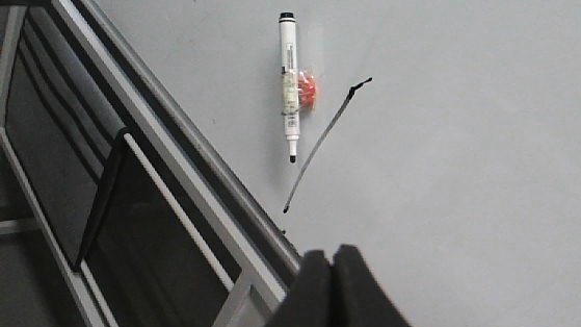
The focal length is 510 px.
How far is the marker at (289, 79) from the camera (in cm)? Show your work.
True span ≈ 13.6 cm
Edges: (286, 12), (293, 161)
Apparent span = sqrt((293 - 286)^2 + (161 - 12)^2) = 149 px
Distance from the camera = focal length * true span / apparent span = 510 * 13.6 / 149 = 46.6 cm
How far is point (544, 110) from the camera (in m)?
0.340
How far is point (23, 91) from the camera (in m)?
0.937
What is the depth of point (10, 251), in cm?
127.3
